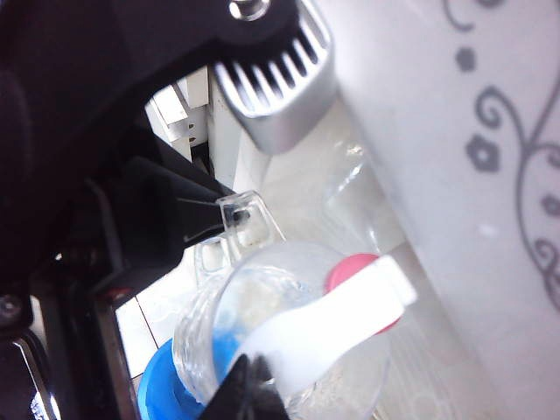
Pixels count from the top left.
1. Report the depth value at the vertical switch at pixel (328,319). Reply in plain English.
94mm or so.
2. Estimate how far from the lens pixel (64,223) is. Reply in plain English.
103mm.
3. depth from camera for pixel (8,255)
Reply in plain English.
That's 92mm.
